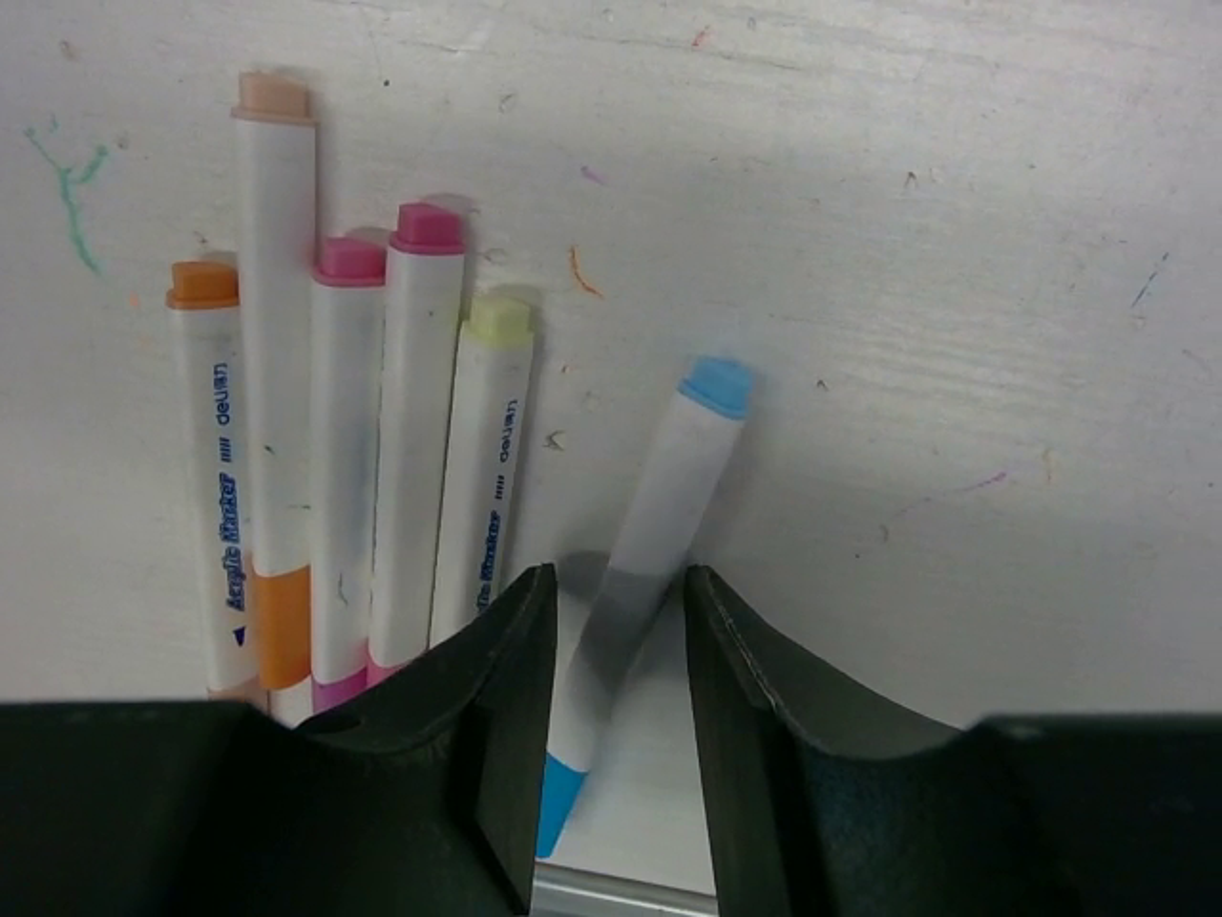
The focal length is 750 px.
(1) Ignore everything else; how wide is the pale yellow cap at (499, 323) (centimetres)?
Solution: ~1 cm
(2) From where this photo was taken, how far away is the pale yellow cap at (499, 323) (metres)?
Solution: ~0.13 m
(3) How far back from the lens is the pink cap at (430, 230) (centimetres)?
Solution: ~13 cm
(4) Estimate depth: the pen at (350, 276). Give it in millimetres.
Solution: ~131 mm
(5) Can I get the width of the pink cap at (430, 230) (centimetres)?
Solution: ~1 cm
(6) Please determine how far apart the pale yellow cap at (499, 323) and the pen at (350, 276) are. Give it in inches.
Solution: ~1 in
